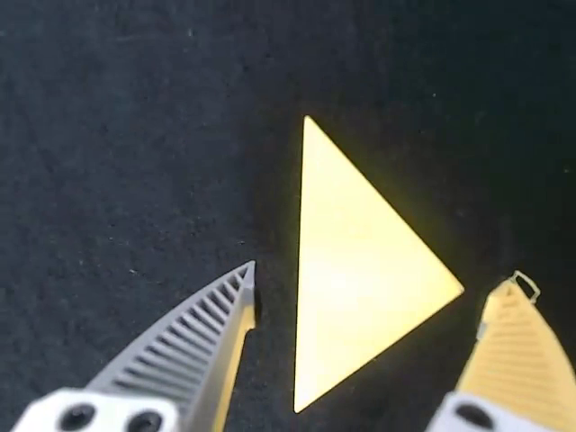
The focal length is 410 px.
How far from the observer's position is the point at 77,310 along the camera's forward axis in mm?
143

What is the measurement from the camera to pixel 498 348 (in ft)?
0.30

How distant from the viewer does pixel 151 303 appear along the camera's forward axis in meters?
0.14

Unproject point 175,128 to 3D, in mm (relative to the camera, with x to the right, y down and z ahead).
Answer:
(-31, -25, 123)

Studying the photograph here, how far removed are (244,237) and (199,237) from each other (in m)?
0.01

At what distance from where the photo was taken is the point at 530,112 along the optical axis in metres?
0.12

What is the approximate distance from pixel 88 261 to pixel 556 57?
15.3 centimetres

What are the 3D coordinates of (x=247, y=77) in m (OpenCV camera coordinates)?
(-0.009, -0.038, 0.117)

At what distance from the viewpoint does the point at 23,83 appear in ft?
0.40

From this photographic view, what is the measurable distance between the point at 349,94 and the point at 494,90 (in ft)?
0.13

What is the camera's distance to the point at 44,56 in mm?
121

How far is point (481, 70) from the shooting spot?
113 millimetres

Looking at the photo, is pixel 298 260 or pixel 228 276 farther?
pixel 298 260

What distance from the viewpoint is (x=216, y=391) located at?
8.7 cm

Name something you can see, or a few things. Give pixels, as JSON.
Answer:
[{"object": "yellow triangle", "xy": [351, 279]}]

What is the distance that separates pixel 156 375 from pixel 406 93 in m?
0.10
